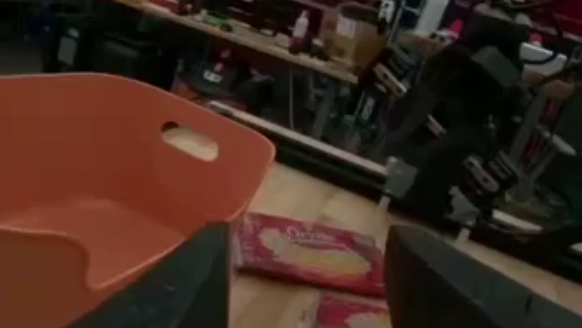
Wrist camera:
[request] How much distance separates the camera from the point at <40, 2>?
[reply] approximately 339.1 centimetres
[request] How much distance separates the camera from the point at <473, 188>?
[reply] approximately 69.7 centimetres
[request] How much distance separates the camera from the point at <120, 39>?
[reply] approximately 290.5 centimetres
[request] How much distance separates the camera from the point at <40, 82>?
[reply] approximately 40.5 centimetres
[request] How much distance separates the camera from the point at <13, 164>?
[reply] approximately 40.7 centimetres
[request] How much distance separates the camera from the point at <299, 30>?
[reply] approximately 297.7 centimetres
